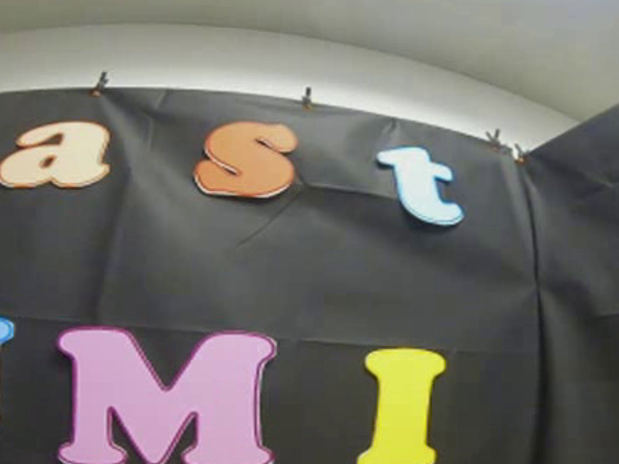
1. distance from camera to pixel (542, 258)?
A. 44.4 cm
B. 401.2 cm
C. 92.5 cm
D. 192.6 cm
C
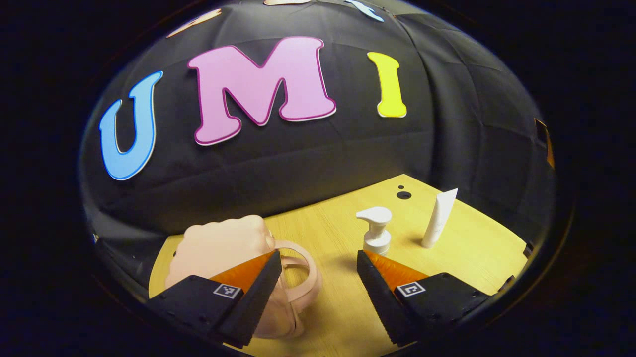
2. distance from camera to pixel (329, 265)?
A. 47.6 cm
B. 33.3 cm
B
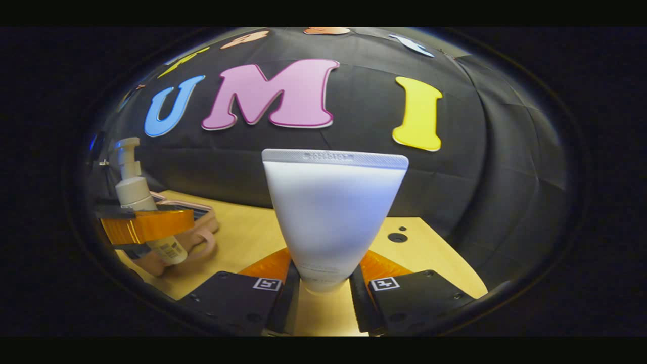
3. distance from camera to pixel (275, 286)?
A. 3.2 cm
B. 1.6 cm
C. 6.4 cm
C
